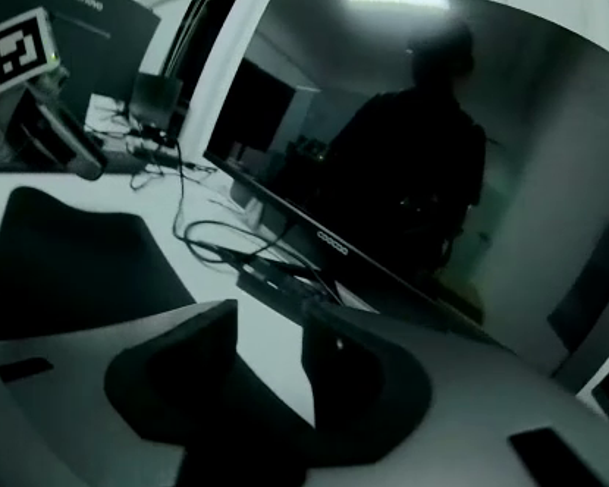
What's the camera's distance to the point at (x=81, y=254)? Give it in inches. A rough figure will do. about 7 inches
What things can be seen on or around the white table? There is a large dark screen, some tangled black cables, a black-and-white square marker, and a dark box-like shape with pale lettering at the back.
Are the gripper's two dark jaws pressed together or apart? The two dark jaws are apart, with a gap between them.
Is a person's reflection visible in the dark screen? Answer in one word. Yes
